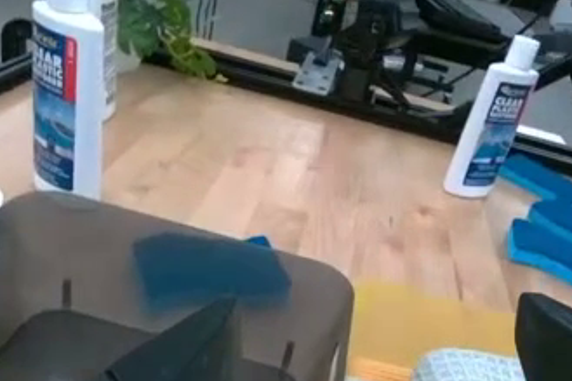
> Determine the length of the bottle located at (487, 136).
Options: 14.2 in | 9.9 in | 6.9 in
6.9 in
